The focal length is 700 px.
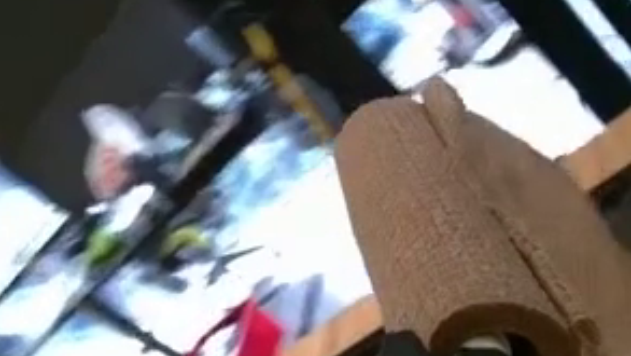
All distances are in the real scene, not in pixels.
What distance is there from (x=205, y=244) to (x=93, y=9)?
4.108 feet

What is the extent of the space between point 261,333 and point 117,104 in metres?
1.50

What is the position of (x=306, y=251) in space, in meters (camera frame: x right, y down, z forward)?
(-0.038, 0.371, 3.470)

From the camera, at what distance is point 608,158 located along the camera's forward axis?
651mm

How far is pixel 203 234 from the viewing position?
12.036 feet

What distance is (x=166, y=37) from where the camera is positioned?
3506 millimetres

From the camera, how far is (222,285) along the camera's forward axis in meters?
3.76

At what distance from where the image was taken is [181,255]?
12.142 feet

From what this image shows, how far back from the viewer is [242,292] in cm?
376.1

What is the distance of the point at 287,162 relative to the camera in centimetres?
355.3

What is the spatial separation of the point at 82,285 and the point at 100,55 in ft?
4.48

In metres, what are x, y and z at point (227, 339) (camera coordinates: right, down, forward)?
(-0.374, 0.692, 2.948)

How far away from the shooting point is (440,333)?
0.325 ft

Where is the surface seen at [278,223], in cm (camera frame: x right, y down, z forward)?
(-18.5, 24.4, 366.3)

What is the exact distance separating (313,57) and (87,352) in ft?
14.77

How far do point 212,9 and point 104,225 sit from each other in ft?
7.72

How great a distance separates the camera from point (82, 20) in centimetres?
352.2
